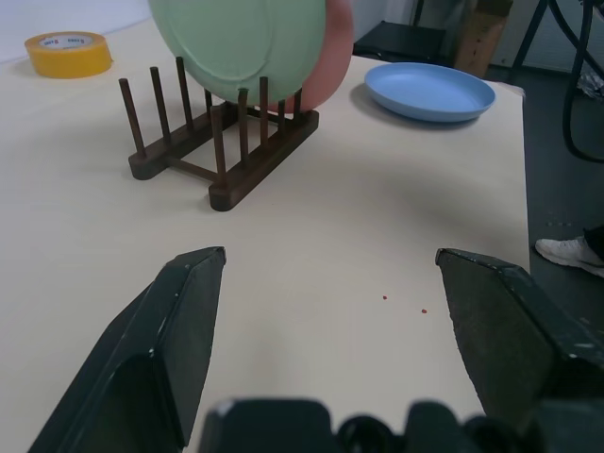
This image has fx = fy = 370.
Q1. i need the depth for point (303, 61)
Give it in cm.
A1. 32.3

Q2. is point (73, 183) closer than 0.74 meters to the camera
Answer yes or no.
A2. Yes.

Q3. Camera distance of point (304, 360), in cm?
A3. 22.4

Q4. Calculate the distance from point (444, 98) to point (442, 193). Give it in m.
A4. 0.258

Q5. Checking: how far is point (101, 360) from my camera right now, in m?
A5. 0.060

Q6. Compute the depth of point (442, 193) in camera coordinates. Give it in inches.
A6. 14.6

